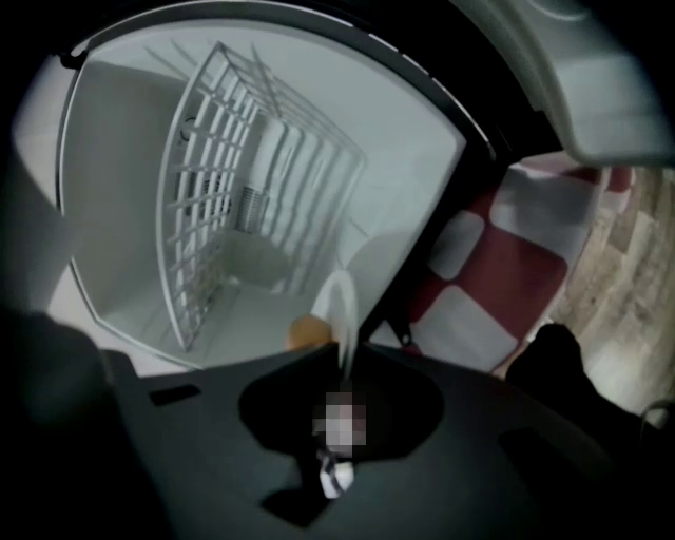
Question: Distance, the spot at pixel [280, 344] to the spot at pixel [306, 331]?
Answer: 16.7 cm

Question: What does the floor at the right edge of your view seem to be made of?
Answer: Wood or wood-look planks

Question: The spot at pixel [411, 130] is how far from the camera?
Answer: 11.4 cm

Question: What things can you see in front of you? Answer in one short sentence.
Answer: I can see an open white compartment with a white rack, a rounded orange-brown object, a red and white patterned surface, and a wood-look floor.

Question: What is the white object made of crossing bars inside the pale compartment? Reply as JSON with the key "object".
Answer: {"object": "rack or basket"}

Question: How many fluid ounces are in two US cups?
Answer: 16 fluid ounces

